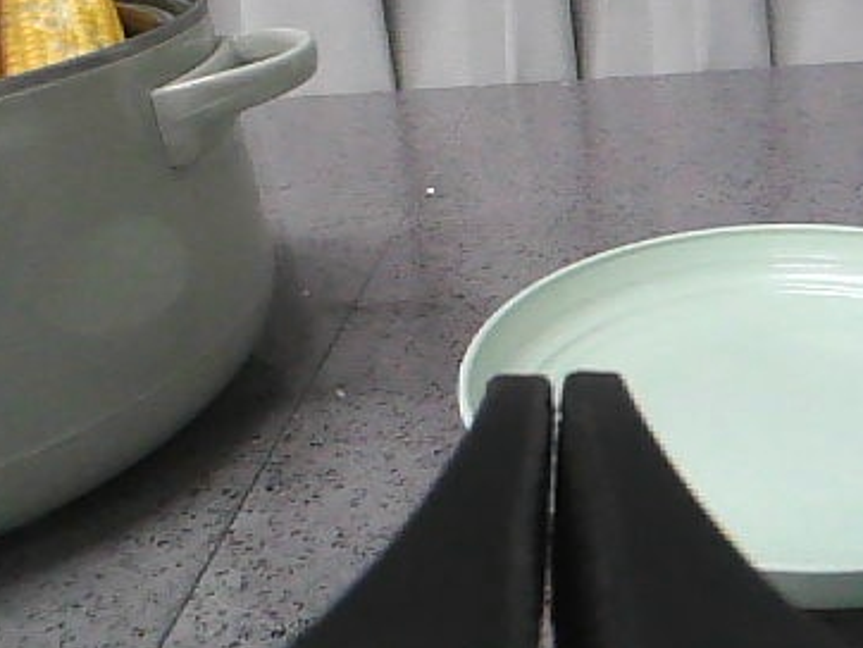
(1) If the left half of the photo were blacked out, could you still see the corn?
Solution: no
(2) Pulling the corn toward the side edge of the photo it's closest to: left or right?
Solution: left
